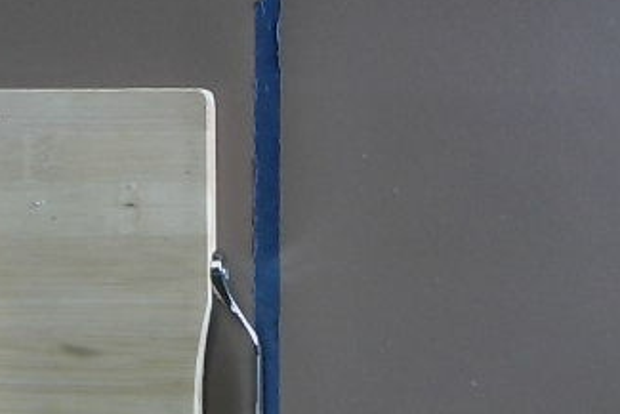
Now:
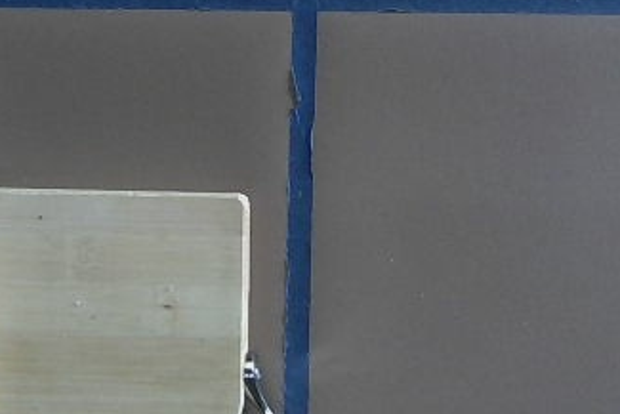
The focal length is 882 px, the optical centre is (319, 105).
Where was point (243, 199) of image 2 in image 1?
[207, 94]
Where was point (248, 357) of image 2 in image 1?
[216, 256]
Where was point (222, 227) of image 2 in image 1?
[185, 122]
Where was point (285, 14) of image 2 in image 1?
out of view
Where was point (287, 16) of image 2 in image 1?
out of view
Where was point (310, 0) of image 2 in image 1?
out of view
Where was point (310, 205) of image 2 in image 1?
[277, 99]
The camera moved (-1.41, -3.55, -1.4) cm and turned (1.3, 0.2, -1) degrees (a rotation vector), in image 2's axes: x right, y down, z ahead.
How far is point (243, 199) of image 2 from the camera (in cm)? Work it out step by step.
In image 1: (207, 94)
Lens distortion: small
With the camera's turn undone = (207, 94) rotated by (-1.3, -0.2, 1) degrees = (204, 112)
Disparity in y = 112 - 199 = -87 px
Pixels from centre = 112 - 105 = 7 px
Depth = (focal length * move down - pixels from centre * move ahead) / disparity = (882 * (-3.55) - 7 * (-1.4)) / (-87) = (-3131.1 - (-9.8)) / (-87) = -3121.3 / (-87) = 35.9 cm
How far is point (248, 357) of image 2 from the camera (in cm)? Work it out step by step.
In image 1: (216, 256)
Lens distortion: small
With the camera's turn undone = (216, 256) rotated by (-1.3, -0.2, 1) degrees = (210, 275)
Disparity in y = 275 - 357 = -82 px
Pixels from centre = 275 - 105 = 170 px
Depth = (focal length * move down - pixels from centre * move ahead) / disparity = (882 * (-3.55) - 170 * (-1.4)) / (-82) = (-3131.1 - (-238)) / (-82) = -2893.1 / (-82) = 35.3 cm
